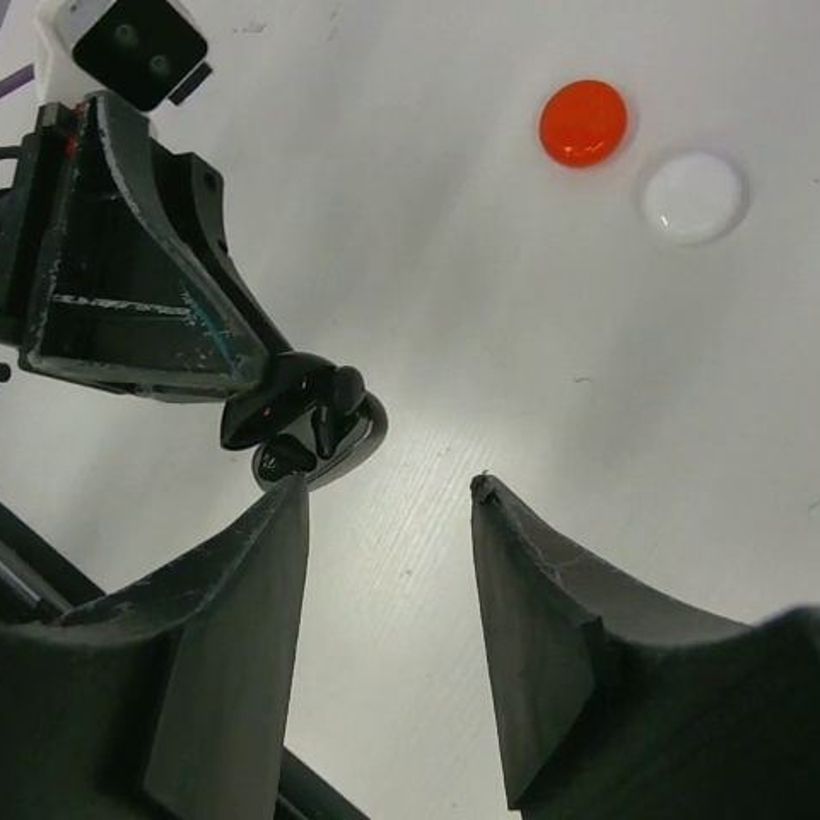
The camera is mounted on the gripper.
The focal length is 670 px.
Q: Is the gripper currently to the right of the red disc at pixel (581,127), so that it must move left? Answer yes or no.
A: no
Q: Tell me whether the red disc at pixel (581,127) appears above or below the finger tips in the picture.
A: Above.
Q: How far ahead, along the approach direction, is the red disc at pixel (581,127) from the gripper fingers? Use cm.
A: Roughly 28.1 centimeters.
